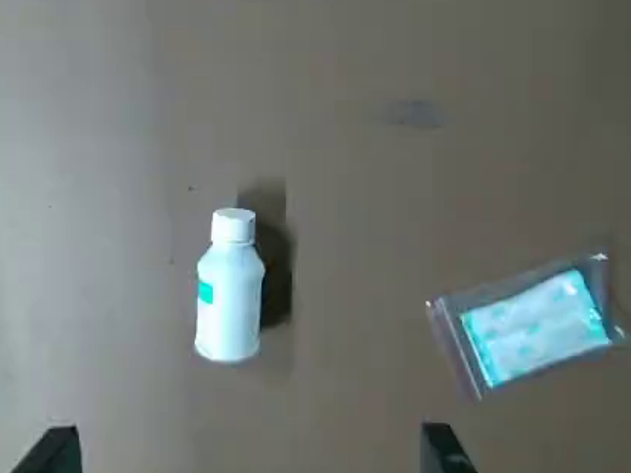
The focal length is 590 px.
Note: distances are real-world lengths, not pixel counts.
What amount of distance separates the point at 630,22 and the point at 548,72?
56 millimetres

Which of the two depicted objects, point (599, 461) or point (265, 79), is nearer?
point (265, 79)

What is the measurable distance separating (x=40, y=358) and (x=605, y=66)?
44.0 centimetres

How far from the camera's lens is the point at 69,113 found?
381 mm

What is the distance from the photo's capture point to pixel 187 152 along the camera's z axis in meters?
0.39

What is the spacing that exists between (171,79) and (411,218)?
0.602ft

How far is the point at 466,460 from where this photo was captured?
12.1 centimetres

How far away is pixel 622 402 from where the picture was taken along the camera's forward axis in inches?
17.47

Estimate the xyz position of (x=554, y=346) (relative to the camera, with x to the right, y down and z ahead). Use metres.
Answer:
(0.170, 0.078, 0.430)

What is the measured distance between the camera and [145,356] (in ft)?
1.42

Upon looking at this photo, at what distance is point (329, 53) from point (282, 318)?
0.18 metres

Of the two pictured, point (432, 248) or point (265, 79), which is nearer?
point (265, 79)

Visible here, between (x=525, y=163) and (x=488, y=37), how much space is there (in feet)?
0.28

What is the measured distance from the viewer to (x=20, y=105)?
379 mm

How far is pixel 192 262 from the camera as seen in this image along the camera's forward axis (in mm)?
412

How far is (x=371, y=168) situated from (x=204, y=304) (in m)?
0.14

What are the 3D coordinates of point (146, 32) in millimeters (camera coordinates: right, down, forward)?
(-107, -130, 366)

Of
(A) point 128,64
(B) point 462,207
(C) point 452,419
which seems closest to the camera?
(A) point 128,64

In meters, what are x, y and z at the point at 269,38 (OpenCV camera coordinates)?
(-0.029, -0.125, 0.368)

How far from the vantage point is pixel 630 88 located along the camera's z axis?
37.9 cm

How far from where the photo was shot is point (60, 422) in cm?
44.8

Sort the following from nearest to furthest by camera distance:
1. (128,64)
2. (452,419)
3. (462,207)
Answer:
(128,64), (462,207), (452,419)
